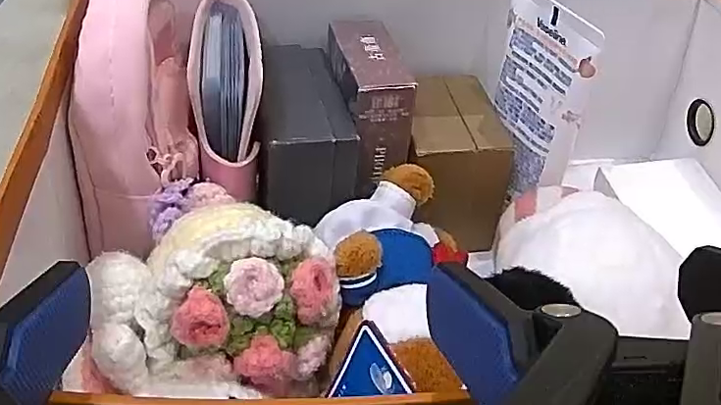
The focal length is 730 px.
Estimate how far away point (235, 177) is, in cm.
25.9
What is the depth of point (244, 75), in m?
0.264
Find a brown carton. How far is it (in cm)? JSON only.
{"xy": [466, 136], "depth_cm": 29.0}
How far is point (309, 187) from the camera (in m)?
0.268
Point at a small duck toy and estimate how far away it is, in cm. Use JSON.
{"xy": [378, 245], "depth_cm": 22.5}
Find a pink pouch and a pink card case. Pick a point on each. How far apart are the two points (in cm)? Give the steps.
Pink pouch: pixel (118, 96), depth ≈ 23.7 cm
Pink card case: pixel (224, 77), depth ≈ 25.9 cm
Gap in the image plane ≈ 3.4 cm
Depth gap = 25.9 − 23.7 = 2.2 cm
Distance = √(gap in the image plane² + depth gap²) = √(3.4² + 2.2²) = 4.0 cm
